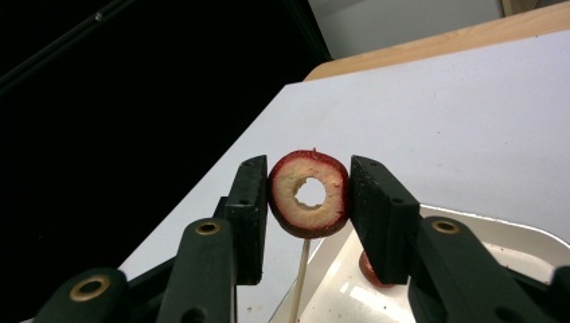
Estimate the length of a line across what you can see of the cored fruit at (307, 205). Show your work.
Physical size ≈ 2.5 cm
Edge pixels: (307, 150), (307, 237)
Size in pixels = 237 − 150 = 87 px
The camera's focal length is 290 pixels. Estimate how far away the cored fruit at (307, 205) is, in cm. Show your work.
Distance from the camera = focal length × physical size ÷ size in pixels = 290 × 2.5 ÷ 87 = 8.3 cm
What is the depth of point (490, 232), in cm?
17.3
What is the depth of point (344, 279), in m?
0.217
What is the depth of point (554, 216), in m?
0.170
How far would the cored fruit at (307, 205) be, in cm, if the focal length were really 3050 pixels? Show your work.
Distance from the camera = focal length × physical size ÷ size in pixels = 3050 × 2.5 ÷ 87 = 87.6 cm
